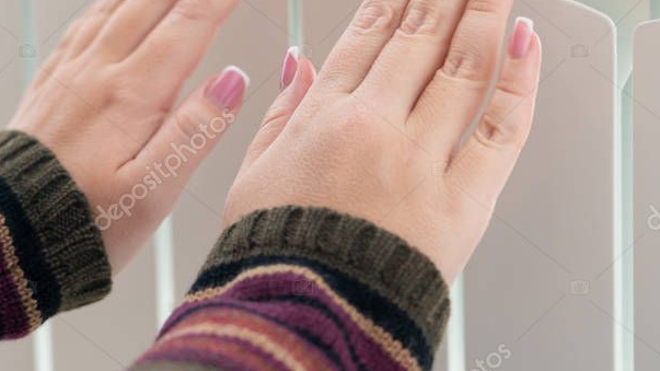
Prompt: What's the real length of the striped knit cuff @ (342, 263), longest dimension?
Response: About 10.0 cm

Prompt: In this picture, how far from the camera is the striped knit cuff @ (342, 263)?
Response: About 88.7 cm

